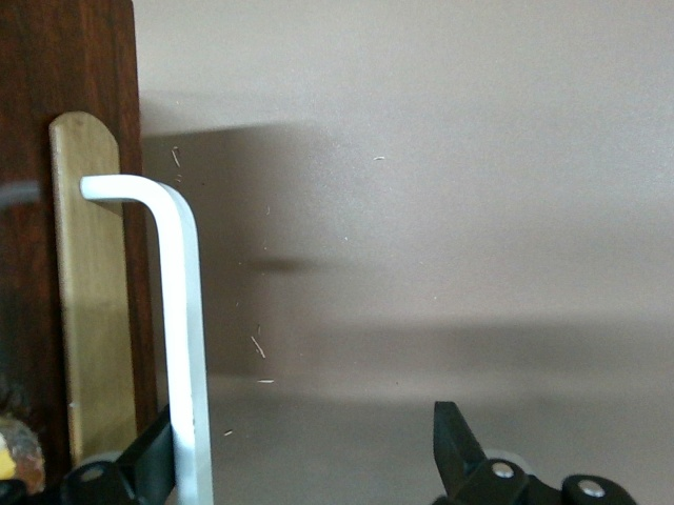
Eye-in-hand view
### What's the image-vertical offset of the white handle from the gripper's line in the wrist camera? Tell me briefly.
Go 7.4 cm up.

